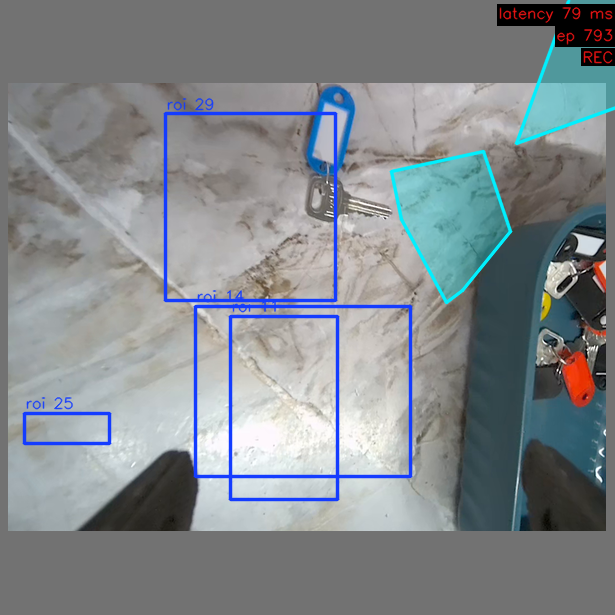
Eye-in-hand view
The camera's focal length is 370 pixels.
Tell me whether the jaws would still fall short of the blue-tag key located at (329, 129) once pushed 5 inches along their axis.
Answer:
yes
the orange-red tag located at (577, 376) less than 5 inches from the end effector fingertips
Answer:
no
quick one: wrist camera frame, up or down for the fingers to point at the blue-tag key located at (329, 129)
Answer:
up
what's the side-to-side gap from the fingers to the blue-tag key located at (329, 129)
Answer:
left 0.7 inches
